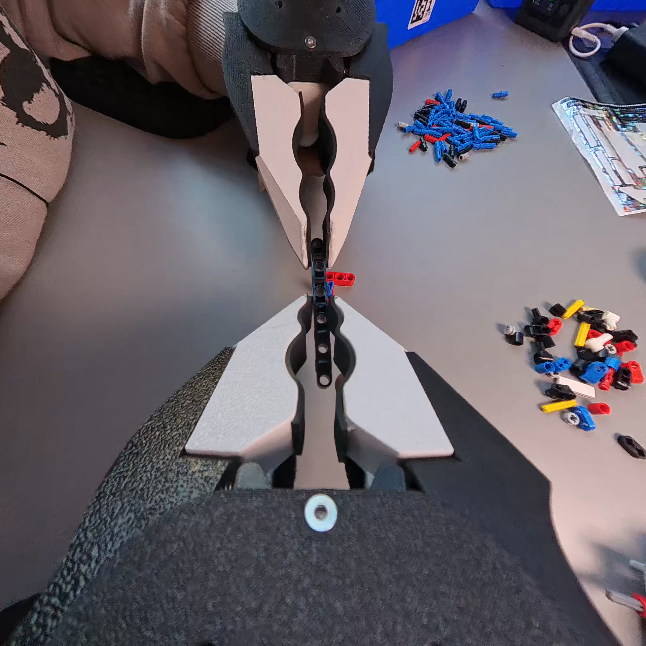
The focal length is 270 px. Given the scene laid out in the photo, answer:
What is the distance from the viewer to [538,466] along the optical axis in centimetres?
16.9

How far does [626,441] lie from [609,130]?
1.094 ft

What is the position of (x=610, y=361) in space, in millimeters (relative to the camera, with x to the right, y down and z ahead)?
(197, 27, 186)

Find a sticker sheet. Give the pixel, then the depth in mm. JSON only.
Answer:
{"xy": [611, 150], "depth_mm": 281}

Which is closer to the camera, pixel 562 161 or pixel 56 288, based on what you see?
pixel 56 288

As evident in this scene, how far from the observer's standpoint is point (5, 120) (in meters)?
0.178

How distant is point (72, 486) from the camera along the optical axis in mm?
152

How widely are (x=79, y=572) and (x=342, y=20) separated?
0.750 feet

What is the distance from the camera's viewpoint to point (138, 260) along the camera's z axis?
209 mm

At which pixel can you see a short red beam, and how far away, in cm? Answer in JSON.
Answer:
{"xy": [341, 278], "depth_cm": 20.9}

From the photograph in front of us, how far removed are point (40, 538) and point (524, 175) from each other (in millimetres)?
450

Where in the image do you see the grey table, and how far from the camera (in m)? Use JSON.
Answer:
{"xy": [140, 279], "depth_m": 0.203}

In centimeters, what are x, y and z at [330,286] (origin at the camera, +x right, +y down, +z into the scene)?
(0.6, -2.6, 19.3)

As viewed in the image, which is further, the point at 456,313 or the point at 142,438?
the point at 456,313

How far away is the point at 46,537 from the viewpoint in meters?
0.143

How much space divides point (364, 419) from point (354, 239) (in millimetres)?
184

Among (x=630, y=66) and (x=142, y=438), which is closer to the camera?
(x=142, y=438)

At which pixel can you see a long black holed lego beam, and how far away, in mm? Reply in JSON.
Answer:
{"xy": [321, 335], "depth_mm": 136}

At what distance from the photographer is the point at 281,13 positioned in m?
0.138

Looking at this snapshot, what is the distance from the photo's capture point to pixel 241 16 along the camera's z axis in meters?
0.136

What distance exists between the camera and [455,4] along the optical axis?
35.0 centimetres
